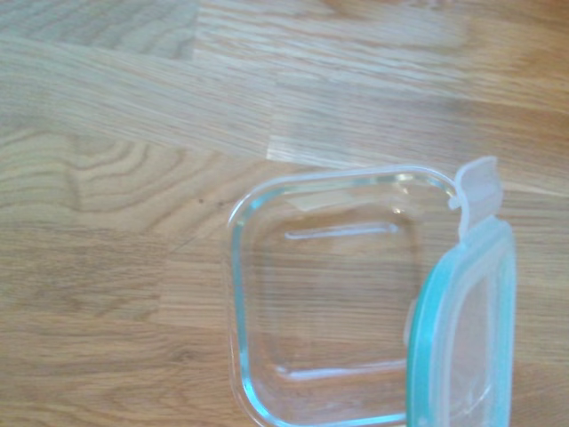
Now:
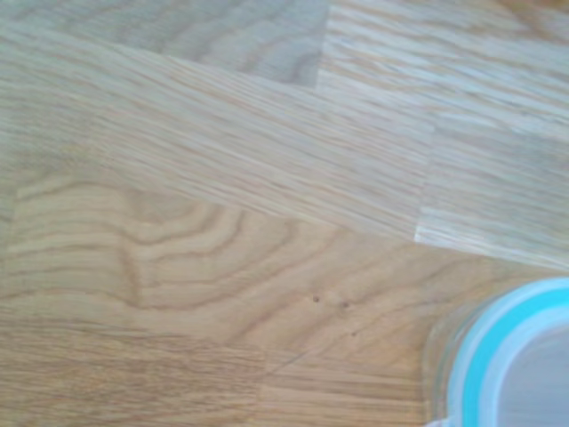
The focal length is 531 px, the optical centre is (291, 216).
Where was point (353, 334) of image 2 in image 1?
[228, 224]
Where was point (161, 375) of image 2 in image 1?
[97, 256]
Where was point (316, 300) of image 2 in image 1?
[201, 201]
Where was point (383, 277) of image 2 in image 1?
[247, 185]
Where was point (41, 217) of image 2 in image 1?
[15, 155]
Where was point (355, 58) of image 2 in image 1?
[217, 40]
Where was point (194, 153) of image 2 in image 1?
[112, 108]
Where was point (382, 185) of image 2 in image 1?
[242, 122]
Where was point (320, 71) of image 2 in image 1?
[195, 50]
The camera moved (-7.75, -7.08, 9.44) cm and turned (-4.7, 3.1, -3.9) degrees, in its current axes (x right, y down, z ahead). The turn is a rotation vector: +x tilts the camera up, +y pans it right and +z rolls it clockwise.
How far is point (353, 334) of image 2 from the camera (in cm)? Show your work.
Match in image 1: (228, 224)
Lens distortion: small
Without the rotation = (228, 224) rotated by (4.7, -3.1, 3.9) degrees = (200, 175)
Shift in y = 175 - 334 = -159 px
Pixels from centre = 175 - 216 = -41 px
Depth = (focal length * move down - pixels from centre * move ahead) / shift = (531 * (-7.08) - (-41) * 9.44) / (-159) = (-3759.48 - (-387.04)) / (-159) = -3372.44 / (-159) = 21.2 cm
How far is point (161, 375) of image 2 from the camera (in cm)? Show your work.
Match in image 1: (97, 256)
Lens distortion: small
Without the rotation = (97, 256) rotated by (4.7, -3.1, 3.9) degrees = (63, 198)
Shift in y = 198 - 375 = -177 px
Pixels from centre = 198 - 216 = -18 px
Depth = (focal length * move down - pixels from centre * move ahead) / shift = (531 * (-7.08) - (-18) * 9.44) / (-177) = (-3759.48 - (-169.92)) / (-177) = -3589.56 / (-177) = 20.3 cm
